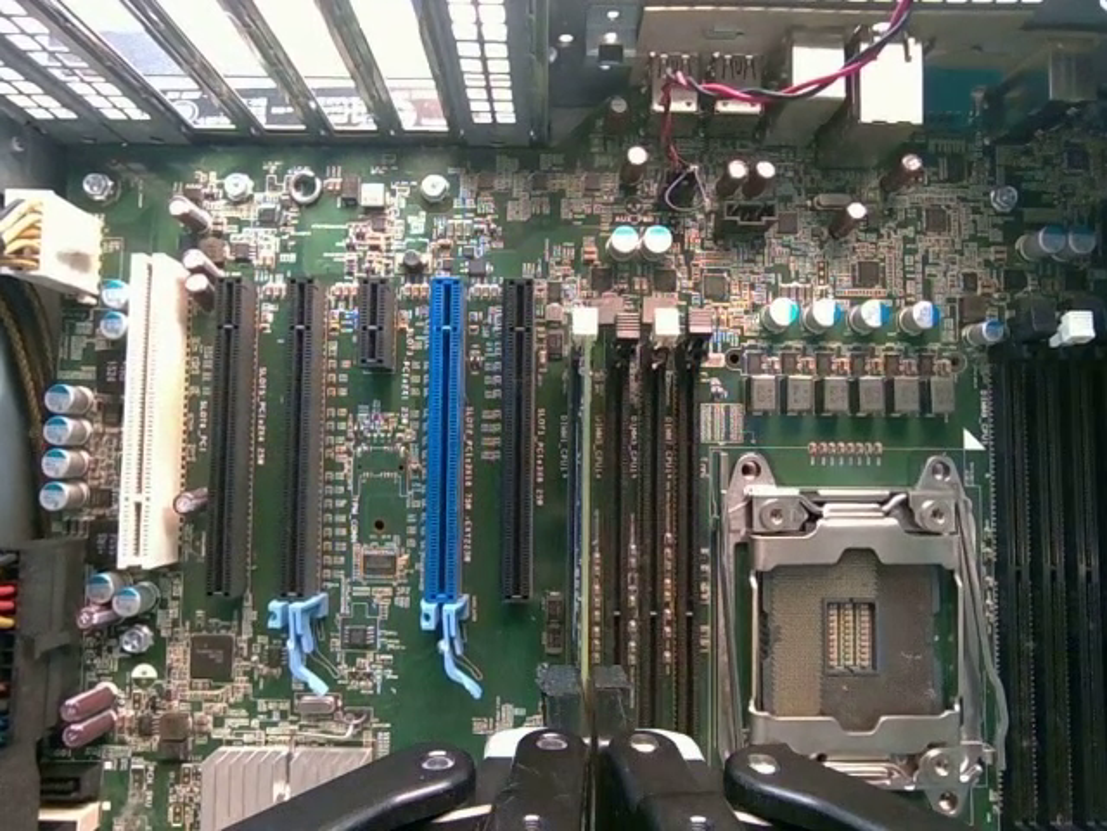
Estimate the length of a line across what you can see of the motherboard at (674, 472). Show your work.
Physical size ≈ 28.1 cm
Endpoints: (52, 475), (1028, 471)
Size in the image = √((1028 − 52)² + (475 − 471)²) = 976 px
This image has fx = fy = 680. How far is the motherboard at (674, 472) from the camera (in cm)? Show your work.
Depth = focal length × physical size ÷ size in the image = 680 × 28.1 ÷ 976 = 19.6 cm
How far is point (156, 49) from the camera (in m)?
0.160
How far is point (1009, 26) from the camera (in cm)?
17.6
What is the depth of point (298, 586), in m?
0.189
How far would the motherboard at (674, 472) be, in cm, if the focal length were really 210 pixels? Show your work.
Depth = focal length × physical size ÷ size in the image = 210 × 28.1 ÷ 976 = 6.0 cm
